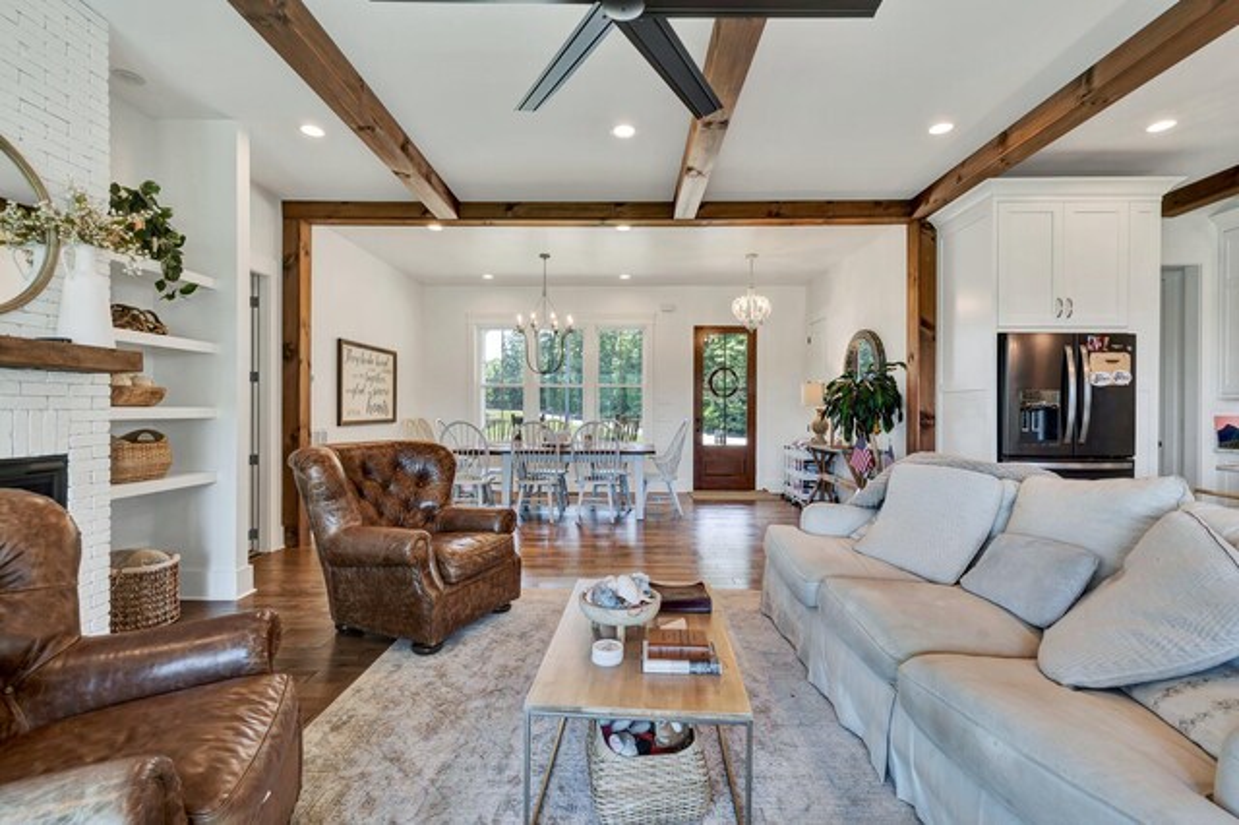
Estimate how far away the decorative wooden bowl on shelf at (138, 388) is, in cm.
293.1
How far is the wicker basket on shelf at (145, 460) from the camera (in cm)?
296.7
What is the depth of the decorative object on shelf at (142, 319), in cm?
302.0
